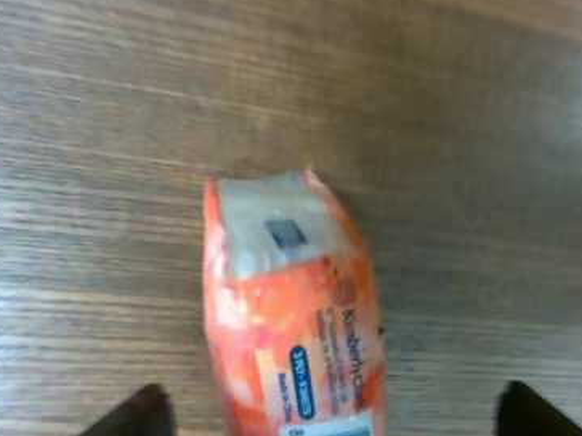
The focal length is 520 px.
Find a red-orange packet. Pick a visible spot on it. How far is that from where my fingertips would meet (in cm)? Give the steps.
Where the fingertips would meet: pixel (332, 411), depth ~ 9.5 cm
Red-orange packet: pixel (292, 300), depth ~ 8.9 cm
Ahead = object depth - fingertip depth = 8.9 - 9.5 = -0.6 cm
Right of the fingertips ~ -0.7 cm
Down from the fingertips ~ -2.1 cm
Straight-line distance = sqrt(ahead**2 + right**2 + down**2) = sqrt((-0.6)**2 + (-0.7)**2 + (-2.1)**2) = 2.3 cm
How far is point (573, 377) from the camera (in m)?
0.172
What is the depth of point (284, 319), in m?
0.088
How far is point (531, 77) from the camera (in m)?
0.129
